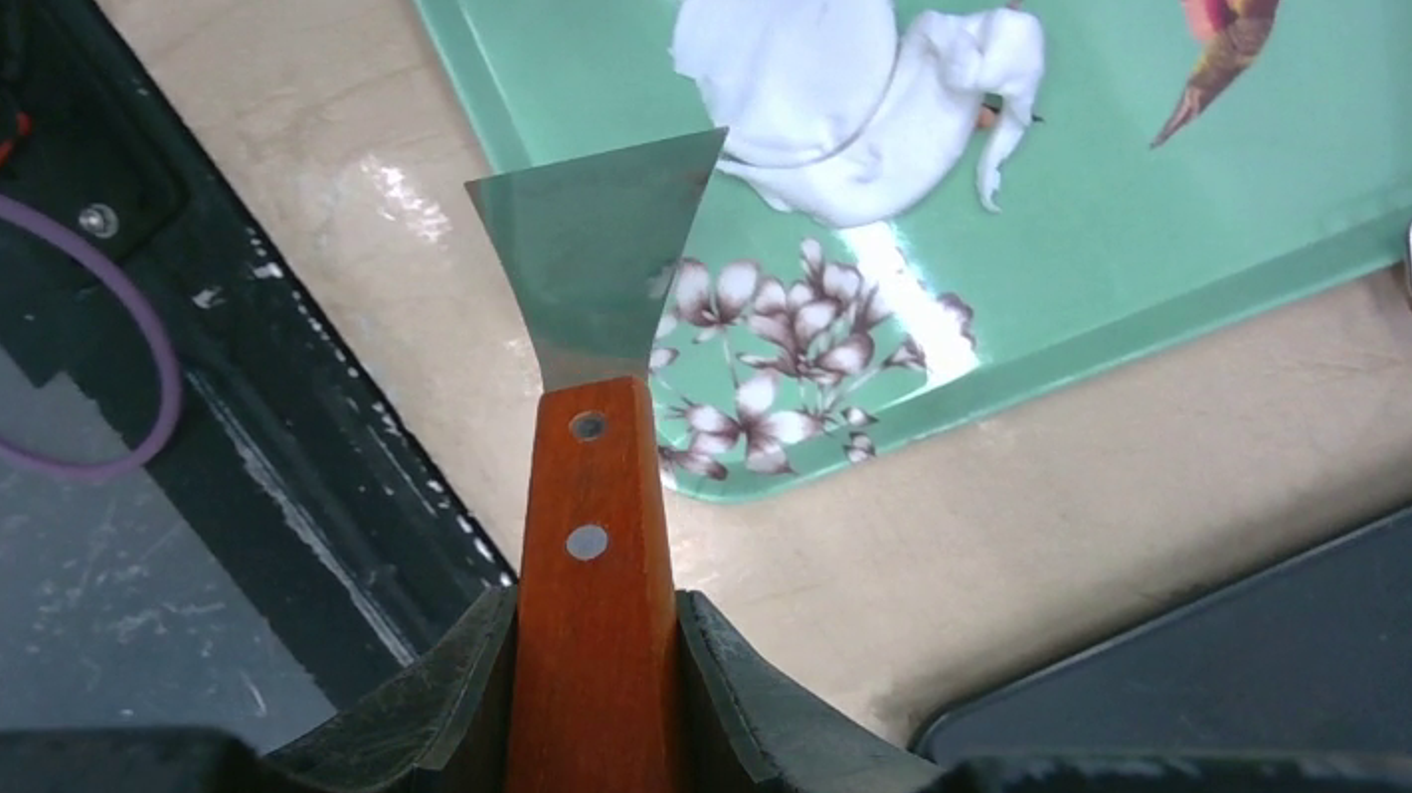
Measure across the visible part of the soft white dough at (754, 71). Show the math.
Real span: about 7.1 cm
Edge pixels: (679, 71), (889, 71)
Span in the image = 889 - 679 = 210 px
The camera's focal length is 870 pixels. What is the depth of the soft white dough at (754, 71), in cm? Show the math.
Distance = focal length * real span / span in the image = 870 * 7.1 / 210 = 29.4 cm
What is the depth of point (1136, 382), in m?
0.318
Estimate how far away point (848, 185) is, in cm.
29.9
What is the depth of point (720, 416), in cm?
34.1
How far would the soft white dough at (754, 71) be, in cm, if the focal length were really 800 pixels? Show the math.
Distance = focal length * real span / span in the image = 800 * 7.1 / 210 = 27.0 cm
